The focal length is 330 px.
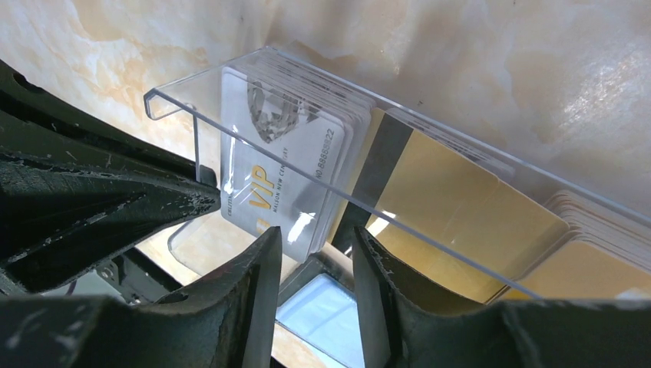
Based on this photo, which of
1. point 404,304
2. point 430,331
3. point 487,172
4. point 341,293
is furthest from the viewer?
point 341,293

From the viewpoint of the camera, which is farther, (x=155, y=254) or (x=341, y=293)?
(x=155, y=254)

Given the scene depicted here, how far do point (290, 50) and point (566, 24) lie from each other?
0.098 metres

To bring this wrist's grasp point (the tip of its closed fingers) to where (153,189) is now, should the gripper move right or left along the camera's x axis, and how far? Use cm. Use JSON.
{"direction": "left", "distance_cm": 6.6}

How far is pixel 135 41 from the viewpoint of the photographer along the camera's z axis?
0.598 feet

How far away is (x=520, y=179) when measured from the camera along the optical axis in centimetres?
12.8

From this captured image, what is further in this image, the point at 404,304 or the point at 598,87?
the point at 598,87

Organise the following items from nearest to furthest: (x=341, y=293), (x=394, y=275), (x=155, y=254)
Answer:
(x=394, y=275) → (x=341, y=293) → (x=155, y=254)

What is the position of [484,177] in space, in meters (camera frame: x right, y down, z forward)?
(0.056, -0.003, 0.117)

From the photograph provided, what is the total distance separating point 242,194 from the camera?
16.1cm

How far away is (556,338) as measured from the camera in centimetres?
3.1

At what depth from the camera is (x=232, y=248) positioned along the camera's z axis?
25.9 cm

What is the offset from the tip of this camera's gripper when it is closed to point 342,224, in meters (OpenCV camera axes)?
(0.011, -0.003, 0.004)

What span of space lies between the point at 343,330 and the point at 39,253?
0.177m

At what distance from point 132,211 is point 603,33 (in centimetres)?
17.5

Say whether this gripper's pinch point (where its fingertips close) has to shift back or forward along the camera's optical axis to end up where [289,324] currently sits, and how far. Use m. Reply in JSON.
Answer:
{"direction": "forward", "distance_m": 0.120}

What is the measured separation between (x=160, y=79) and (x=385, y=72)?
135 millimetres

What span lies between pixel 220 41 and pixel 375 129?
0.088 m

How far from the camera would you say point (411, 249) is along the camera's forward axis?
14.1 cm

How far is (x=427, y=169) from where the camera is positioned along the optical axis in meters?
0.125

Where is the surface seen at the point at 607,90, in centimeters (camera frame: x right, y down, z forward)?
(8.7, -3.0, 10.1)

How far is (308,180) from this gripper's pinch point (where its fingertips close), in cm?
2.6

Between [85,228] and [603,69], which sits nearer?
[603,69]

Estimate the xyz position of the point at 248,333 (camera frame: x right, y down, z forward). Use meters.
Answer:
(-0.018, 0.034, 0.077)

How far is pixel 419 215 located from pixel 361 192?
0.082 ft

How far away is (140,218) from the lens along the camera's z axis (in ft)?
0.465

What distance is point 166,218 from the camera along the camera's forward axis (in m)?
0.149
